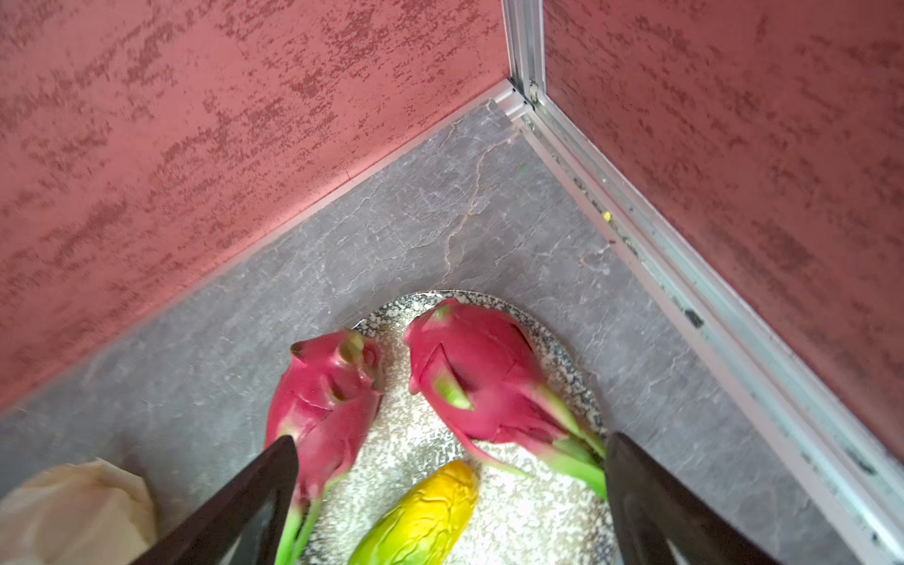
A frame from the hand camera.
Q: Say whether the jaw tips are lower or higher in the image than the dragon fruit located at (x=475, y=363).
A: lower
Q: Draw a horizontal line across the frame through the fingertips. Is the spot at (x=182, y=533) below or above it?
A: below
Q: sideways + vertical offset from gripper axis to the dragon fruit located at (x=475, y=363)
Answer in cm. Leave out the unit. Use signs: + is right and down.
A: (1.8, 5.6)
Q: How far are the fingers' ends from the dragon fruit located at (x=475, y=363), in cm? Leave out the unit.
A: 11.9
